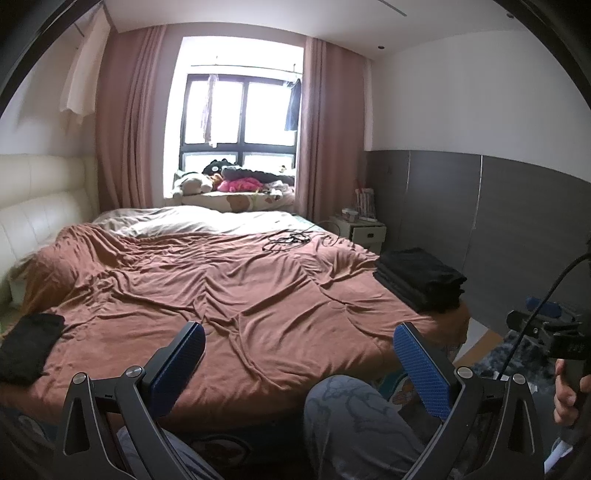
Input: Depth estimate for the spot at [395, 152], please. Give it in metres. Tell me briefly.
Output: About 1.80 m from the camera.
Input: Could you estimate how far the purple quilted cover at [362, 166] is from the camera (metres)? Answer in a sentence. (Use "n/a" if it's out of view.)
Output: n/a
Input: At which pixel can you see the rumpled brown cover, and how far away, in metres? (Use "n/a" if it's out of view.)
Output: [222, 288], 0.72 m
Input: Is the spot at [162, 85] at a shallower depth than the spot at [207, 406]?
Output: No.
